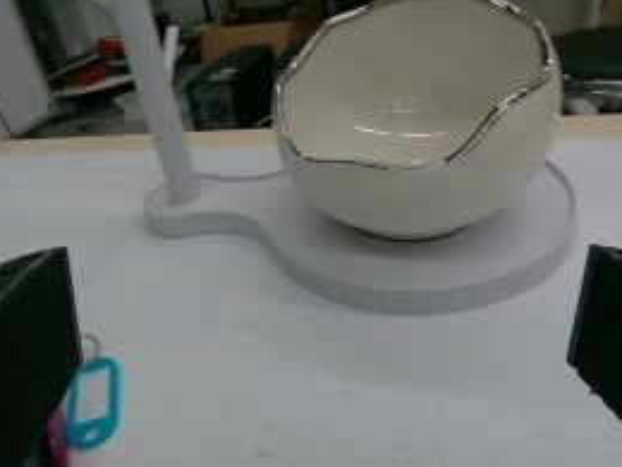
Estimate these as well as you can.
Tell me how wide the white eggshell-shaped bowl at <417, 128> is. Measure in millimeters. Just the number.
126

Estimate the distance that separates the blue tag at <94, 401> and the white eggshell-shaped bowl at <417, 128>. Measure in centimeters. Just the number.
22.0

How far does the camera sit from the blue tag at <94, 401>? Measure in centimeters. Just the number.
22.9

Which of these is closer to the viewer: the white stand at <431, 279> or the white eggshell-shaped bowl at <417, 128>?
white stand

